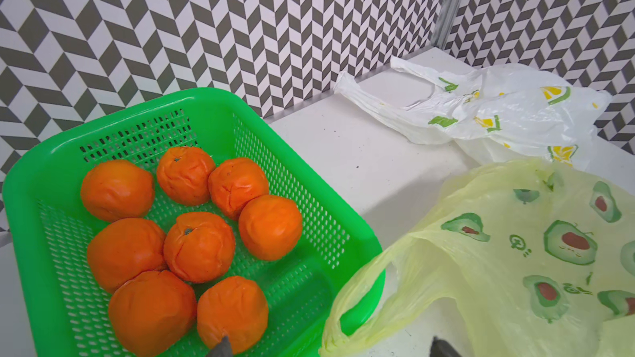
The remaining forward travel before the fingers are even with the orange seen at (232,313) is 12cm.
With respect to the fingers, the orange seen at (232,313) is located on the left.
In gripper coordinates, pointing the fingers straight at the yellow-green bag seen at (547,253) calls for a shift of 24cm right and 9cm down.
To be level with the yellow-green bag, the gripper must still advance 16cm.
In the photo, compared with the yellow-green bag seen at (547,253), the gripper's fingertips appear lower.
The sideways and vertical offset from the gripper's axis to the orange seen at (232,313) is 8cm left and 12cm down.
